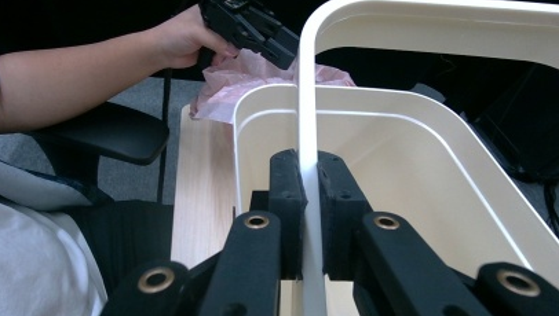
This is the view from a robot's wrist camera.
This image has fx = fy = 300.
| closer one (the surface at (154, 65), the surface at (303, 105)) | the surface at (303, 105) |
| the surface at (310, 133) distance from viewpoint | 109 mm |
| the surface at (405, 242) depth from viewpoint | 63 mm |
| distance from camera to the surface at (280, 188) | 82 mm |
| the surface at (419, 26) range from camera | 171 mm |
